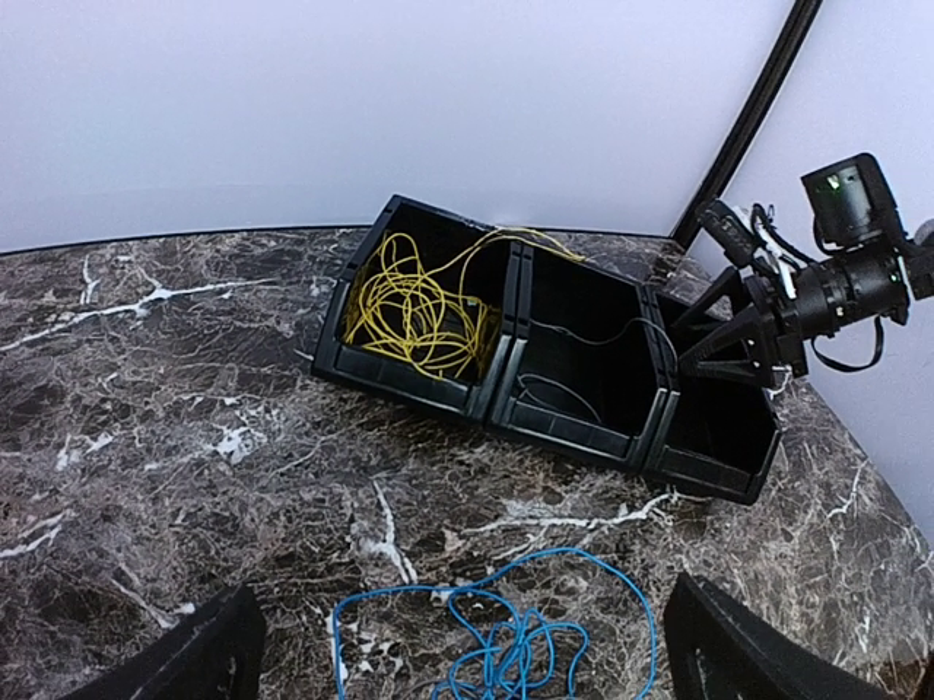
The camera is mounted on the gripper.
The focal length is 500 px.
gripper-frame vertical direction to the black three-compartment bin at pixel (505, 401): down
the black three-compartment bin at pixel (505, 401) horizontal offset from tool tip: 3 cm right
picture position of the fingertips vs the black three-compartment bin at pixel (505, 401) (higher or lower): lower
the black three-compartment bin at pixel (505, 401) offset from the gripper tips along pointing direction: 23 cm
